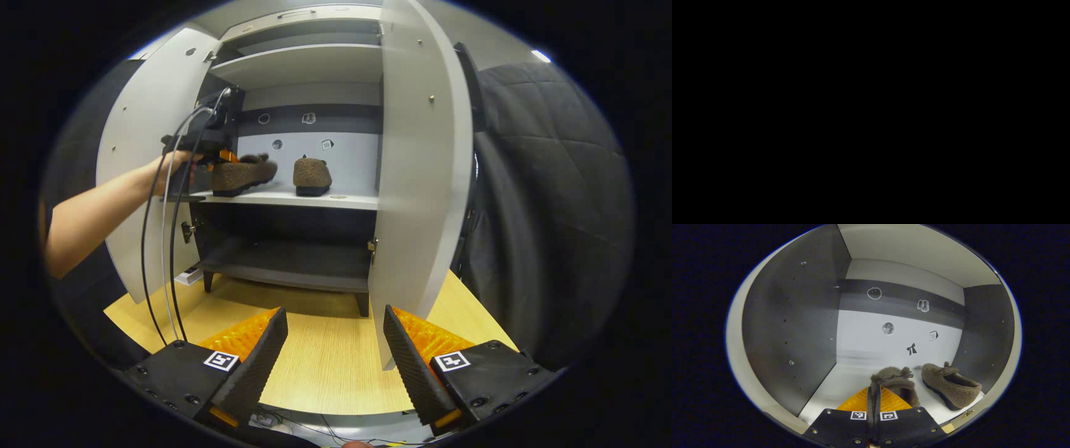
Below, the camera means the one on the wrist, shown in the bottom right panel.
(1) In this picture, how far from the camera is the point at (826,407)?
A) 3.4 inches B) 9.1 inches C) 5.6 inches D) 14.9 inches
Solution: C
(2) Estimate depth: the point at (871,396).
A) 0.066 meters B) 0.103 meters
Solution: B
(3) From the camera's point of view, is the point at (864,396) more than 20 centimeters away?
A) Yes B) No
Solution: B
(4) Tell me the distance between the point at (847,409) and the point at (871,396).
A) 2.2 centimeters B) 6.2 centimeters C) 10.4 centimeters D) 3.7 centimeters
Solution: D
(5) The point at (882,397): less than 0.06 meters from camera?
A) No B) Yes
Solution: A
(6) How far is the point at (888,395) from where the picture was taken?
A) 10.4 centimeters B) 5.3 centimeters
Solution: A
